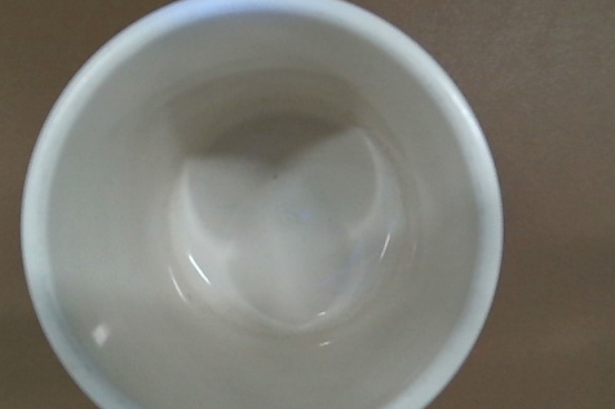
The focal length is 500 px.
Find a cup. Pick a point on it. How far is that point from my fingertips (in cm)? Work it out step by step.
Where the fingertips would meet: at (267, 387), depth ≈ 16.4 cm
Cup: at (261, 210), depth ≈ 18.5 cm
Forward = object depth − fingertip depth = 18.5 − 16.4 = 2.1 cm
Right of the fingertips ≈ -0.3 cm
Down from the fingertips ≈ -5.8 cm
Total distance = √(forward² + right² + down²) = √(2.1² + (-0.3)² + (-5.8)²) = 6.2 cm
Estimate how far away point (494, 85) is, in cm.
21.2
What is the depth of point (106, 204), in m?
0.13
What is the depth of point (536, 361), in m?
0.21
